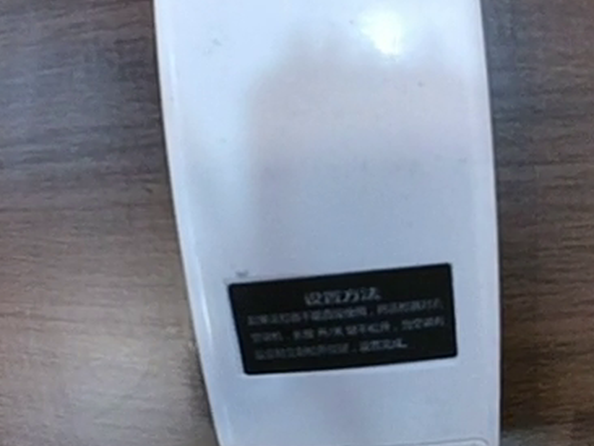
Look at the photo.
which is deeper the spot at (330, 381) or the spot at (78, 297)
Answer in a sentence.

Between the spot at (78, 297) and the spot at (330, 381), the one that lies farther from the camera is the spot at (78, 297).

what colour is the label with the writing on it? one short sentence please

the label is black.

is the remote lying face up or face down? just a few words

face down

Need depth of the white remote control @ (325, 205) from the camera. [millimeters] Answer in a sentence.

In this image, the depth of the white remote control @ (325, 205) is roughly 85 millimetres.

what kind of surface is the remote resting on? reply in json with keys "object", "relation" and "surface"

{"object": "remote", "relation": "on", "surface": "wood-grain surface"}

